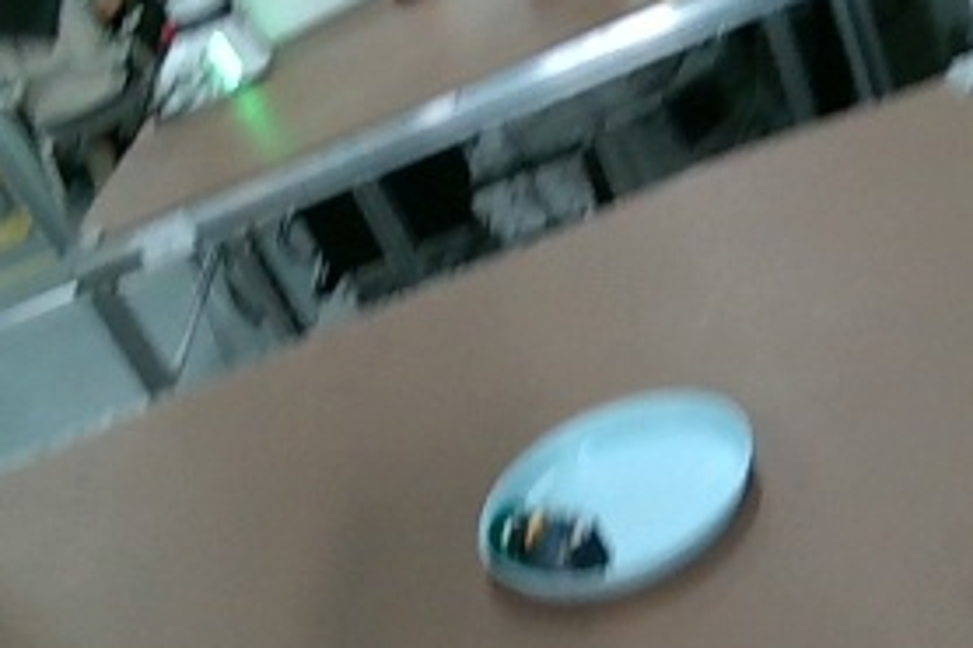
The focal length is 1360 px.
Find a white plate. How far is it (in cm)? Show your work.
Position in the image: (652, 464)
Edges: (484, 564), (750, 431)
Size in pixels = √((750 - 484)² + (564 - 431)²) = 297 px
Real size ≈ 19.0 cm
Distance from the camera = focal length × real size / size in pixels = 1360 × 19.0 / 297 = 87.0 cm
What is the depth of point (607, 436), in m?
0.94
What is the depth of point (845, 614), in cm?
72.1
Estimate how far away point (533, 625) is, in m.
0.81
